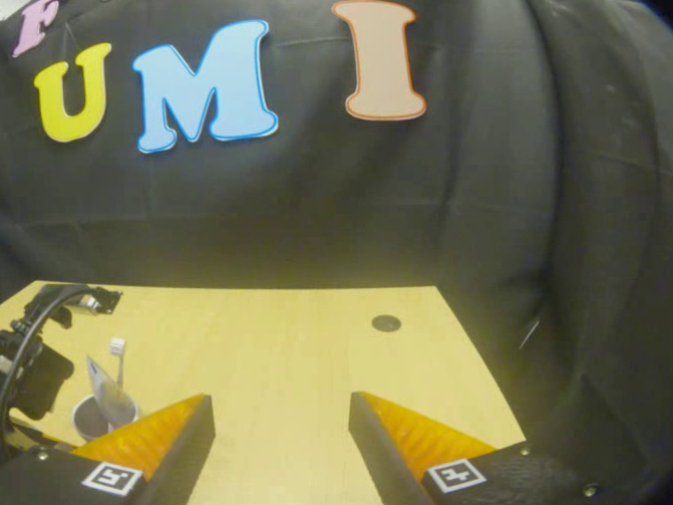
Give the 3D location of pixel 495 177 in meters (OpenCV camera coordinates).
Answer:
(0.329, -0.171, 0.581)

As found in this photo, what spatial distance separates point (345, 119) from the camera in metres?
0.57

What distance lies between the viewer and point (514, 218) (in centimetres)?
60.3

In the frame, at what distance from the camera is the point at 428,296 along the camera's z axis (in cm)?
63.0

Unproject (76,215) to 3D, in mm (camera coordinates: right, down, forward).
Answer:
(-696, -124, 658)

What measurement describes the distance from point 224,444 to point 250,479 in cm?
5.8

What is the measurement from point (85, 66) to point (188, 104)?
39.8cm

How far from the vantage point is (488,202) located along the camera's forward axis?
60.2 centimetres

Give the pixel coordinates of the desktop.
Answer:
(285, 363)

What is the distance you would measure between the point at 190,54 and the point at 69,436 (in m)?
0.81

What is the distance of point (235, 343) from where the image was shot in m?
0.45

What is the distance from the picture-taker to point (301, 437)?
29.4 cm

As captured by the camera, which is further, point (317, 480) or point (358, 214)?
point (358, 214)

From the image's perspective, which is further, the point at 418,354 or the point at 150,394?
the point at 418,354

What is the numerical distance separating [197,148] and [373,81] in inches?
15.58

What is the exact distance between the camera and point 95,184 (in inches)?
25.06

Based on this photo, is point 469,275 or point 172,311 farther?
point 469,275

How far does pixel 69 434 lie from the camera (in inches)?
8.62
